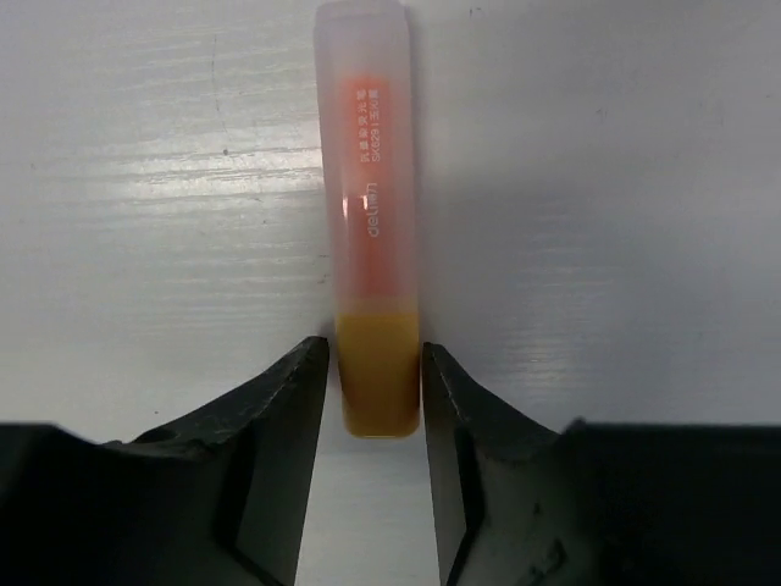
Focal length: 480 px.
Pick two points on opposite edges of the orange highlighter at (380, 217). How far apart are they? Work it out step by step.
Physical span ≈ 2.3 cm
Edge pixels: (330, 220), (415, 216)
Apparent span = √((415 − 330)² + (220 − 216)²) = 85 px
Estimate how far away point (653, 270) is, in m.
0.139
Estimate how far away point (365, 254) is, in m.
0.126
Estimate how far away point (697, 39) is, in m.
0.120
